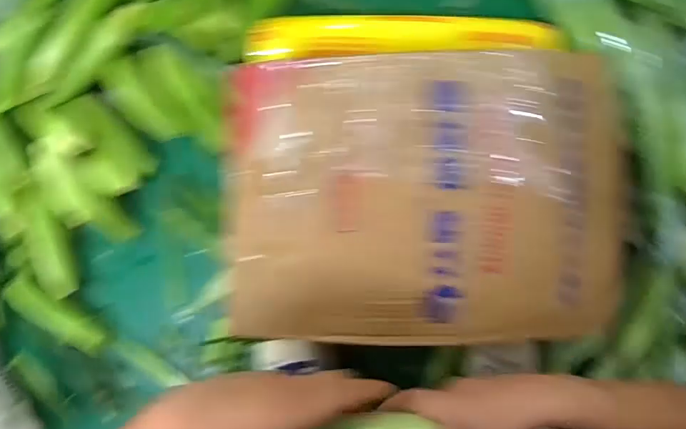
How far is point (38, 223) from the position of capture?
631 millimetres

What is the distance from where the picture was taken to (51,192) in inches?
24.46

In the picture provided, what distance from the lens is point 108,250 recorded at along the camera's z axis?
661 millimetres

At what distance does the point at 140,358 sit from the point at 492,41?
0.738 m

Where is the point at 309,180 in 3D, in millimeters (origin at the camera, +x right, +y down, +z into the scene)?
(-33, -33, 433)

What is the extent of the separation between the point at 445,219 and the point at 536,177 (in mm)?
103

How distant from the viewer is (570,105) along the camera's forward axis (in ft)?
1.338

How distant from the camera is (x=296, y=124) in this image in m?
0.434

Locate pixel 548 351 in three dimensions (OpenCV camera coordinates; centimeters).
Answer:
(30.1, 20.4, 56.4)

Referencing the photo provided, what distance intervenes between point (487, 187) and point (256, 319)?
0.928 ft

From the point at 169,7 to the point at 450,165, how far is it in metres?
0.495

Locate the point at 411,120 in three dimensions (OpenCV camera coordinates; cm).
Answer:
(7.0, -9.1, 42.7)

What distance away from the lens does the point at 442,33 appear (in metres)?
0.543

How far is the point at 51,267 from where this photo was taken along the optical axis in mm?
645

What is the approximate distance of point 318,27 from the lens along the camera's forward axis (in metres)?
0.561

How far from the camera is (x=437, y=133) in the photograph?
16.66 inches
